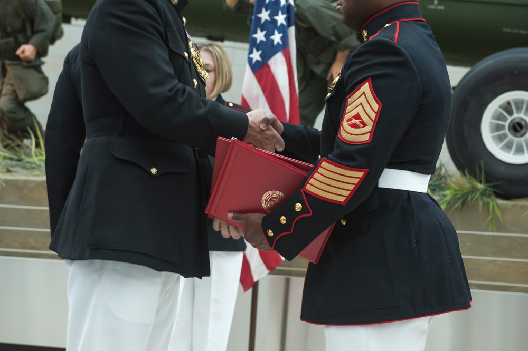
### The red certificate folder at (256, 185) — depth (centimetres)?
184.5 cm

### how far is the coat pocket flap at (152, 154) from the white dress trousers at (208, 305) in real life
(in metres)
1.129 m

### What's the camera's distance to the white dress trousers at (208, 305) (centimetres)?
288.5 cm

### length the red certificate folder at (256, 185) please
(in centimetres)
29.7 cm

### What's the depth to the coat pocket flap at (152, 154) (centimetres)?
186.6 cm

